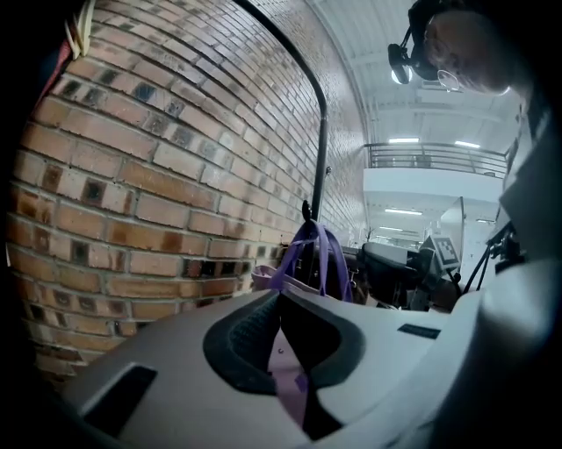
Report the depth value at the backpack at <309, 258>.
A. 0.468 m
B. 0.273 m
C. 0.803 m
B.
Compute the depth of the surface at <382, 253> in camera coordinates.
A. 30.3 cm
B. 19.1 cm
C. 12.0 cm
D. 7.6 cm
B.
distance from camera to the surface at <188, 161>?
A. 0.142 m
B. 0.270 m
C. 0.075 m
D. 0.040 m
B.
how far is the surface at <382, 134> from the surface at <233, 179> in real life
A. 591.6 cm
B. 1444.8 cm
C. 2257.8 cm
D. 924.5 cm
A.
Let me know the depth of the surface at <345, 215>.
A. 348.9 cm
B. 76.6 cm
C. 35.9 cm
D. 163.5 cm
D.
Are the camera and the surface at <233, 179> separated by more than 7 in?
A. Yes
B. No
A.
